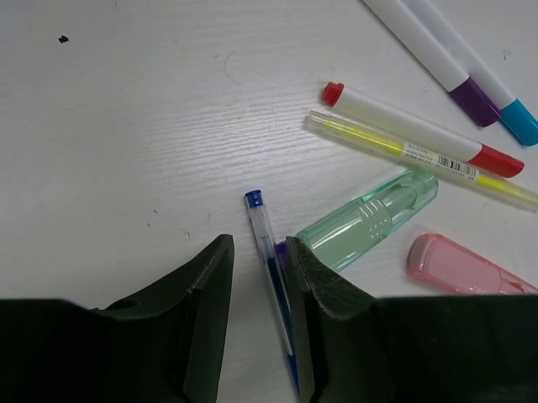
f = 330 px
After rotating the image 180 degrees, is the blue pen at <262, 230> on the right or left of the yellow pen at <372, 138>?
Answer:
Right
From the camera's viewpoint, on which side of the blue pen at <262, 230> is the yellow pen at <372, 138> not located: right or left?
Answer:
Left
